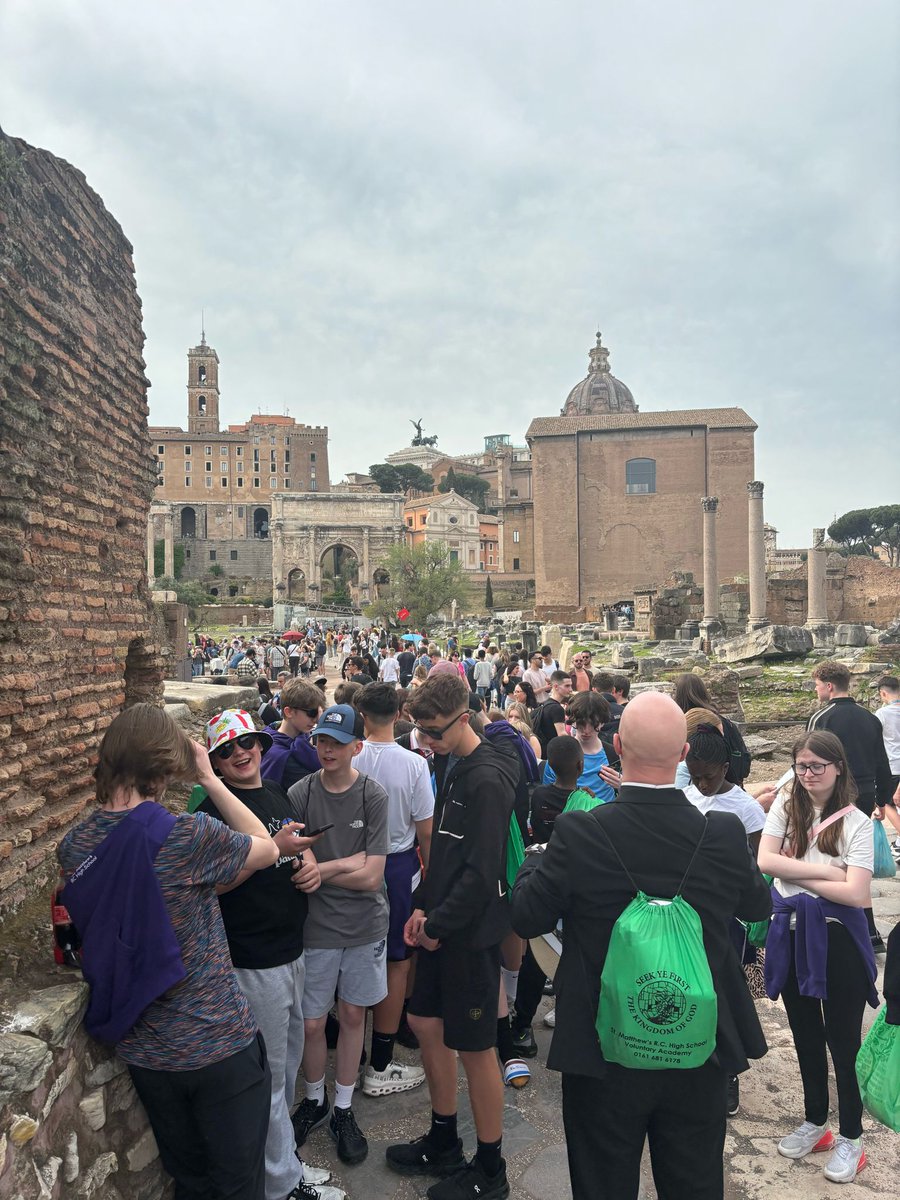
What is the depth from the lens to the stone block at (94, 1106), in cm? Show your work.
Edges: (94, 1090), (96, 1131)
Actual size across the line of sight ~ 12.4 cm
Size in pixels = sqrt((96 - 94)**2 + (1131 - 1090)**2) = 41 px
Focal length ~ 840 px
Depth = focal length * actual size / size in pixels = 840 * 12.4 / 41 = 254.0 cm
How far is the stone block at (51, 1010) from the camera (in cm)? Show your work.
Edges: (12, 1015), (84, 1015)
Actual size across the line of sight ~ 20.6 cm
Size in pixels = 84 - 12 = 72 px
Depth = focal length * actual size / size in pixels = 840 * 20.6 / 72 = 240.3 cm
